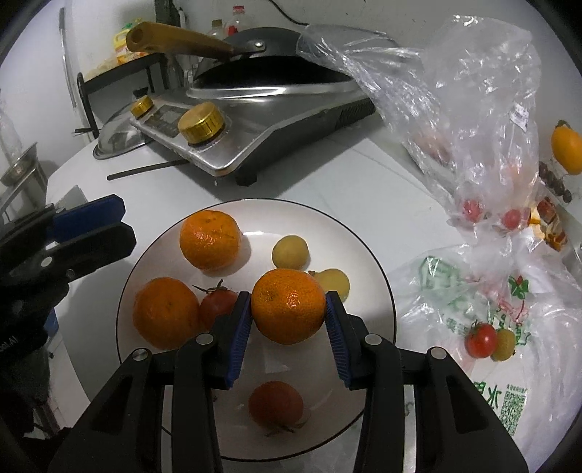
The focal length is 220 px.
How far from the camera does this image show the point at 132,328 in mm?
113

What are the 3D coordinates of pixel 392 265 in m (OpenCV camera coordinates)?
(0.088, 0.023, 0.173)

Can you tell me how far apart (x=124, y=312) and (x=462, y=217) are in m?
0.327

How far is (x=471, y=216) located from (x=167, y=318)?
11.47 inches

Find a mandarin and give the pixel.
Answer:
[288, 306]

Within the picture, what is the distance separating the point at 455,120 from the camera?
16.6 cm

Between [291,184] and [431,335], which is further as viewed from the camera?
[291,184]

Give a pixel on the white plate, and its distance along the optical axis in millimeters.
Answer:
(371, 277), 134 millimeters

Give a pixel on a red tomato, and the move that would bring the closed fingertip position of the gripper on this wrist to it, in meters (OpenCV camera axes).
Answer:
(275, 406), offset (-0.007, 0.045, -0.043)

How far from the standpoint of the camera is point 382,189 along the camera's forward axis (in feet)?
0.776

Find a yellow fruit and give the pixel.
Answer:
[504,345]

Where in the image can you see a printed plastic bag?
(509, 328)

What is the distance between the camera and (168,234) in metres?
0.157

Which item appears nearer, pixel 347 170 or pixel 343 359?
pixel 343 359

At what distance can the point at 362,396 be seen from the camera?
89 millimetres

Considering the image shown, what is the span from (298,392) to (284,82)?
0.301 m

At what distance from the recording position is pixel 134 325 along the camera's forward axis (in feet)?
0.377

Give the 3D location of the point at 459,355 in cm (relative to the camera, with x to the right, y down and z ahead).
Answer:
(13.2, 9.0, 11.6)

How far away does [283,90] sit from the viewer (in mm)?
214

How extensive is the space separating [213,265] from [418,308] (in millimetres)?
149

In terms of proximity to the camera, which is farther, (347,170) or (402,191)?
(347,170)

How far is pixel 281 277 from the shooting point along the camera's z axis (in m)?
0.111

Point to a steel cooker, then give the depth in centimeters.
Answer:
[255,120], 17.6 centimeters
